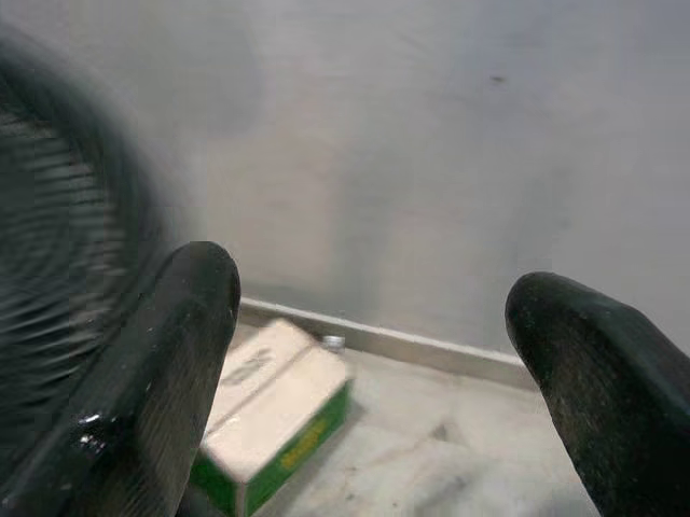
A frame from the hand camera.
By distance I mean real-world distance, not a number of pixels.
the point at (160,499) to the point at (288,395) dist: 0.699 meters
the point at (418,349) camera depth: 0.955 meters
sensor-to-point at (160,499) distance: 0.066 meters
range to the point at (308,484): 0.797 meters
